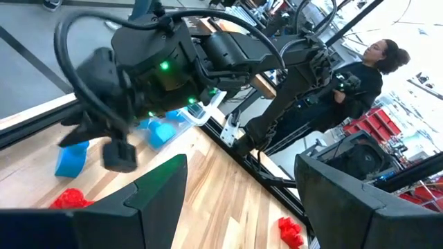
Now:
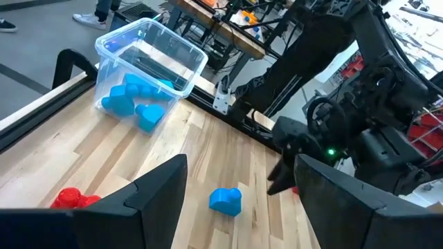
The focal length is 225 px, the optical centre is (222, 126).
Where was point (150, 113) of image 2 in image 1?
[162, 131]
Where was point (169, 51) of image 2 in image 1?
hidden
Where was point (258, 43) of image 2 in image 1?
[271, 84]
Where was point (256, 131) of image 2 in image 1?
[256, 168]
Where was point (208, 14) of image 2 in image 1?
hidden
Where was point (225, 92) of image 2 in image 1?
[234, 125]
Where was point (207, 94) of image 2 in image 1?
[216, 123]
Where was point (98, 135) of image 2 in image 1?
hidden
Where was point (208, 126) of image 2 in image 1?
[212, 155]
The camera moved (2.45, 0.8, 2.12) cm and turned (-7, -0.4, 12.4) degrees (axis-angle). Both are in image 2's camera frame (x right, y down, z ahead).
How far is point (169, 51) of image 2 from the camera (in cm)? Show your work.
Same point in image 1: hidden, so can't triangulate
Estimated depth ≈ 61.7 cm
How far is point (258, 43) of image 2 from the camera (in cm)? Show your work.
Same point in image 1: (271, 84)
Lens distortion: small
Without the rotation = (271, 84) rotated by (7, 0.4, -12.4) degrees = (261, 45)
Shift in x = 261 − 258 = 3 px, too small to triangulate
Estimated depth ≈ 171.0 cm
